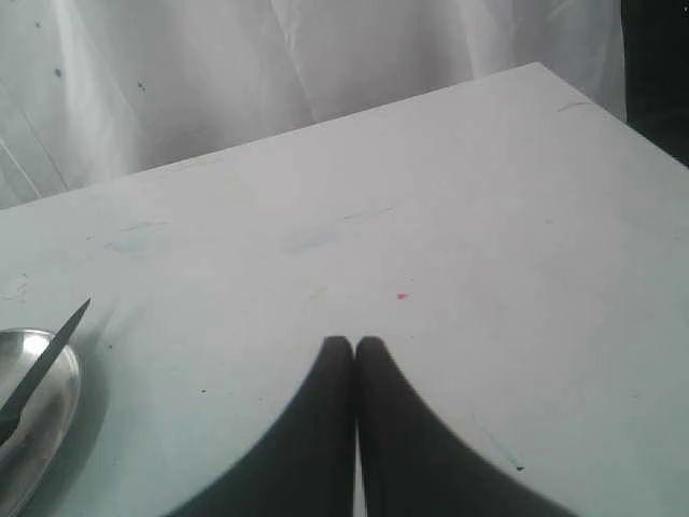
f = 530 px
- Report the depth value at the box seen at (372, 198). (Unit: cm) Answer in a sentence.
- No box in view, so I can't say.
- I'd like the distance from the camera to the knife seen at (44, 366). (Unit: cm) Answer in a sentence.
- The camera is 40.7 cm from the knife seen at (44, 366).
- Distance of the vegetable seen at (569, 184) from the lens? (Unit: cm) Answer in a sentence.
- This photo doesn't show any vegetable.
